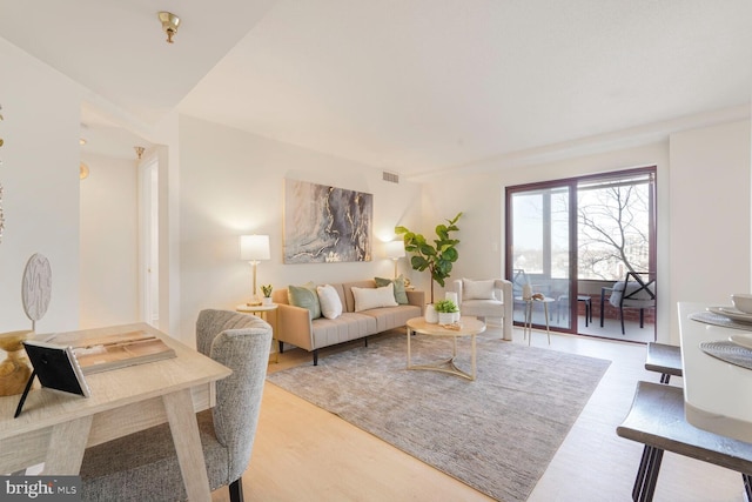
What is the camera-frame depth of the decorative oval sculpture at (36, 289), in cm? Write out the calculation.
Edge pixels: (34, 253), (33, 326)
Real size parallel to the image plane ≈ 27.1 cm
Apparent size = √((34 − 33)² + (326 − 253)²) = 73 px
Focal length ≈ 320 px
Depth = focal length × real size ÷ apparent size = 320 × 27.1 ÷ 73 = 118.8 cm
